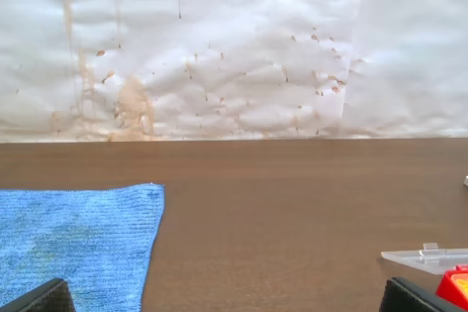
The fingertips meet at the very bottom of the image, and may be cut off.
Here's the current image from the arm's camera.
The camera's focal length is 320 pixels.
1. Give me the fingertip distance to the cloth @ (x=2, y=239).
Options: 24 inches | 9 inches | 14 inches
14 inches
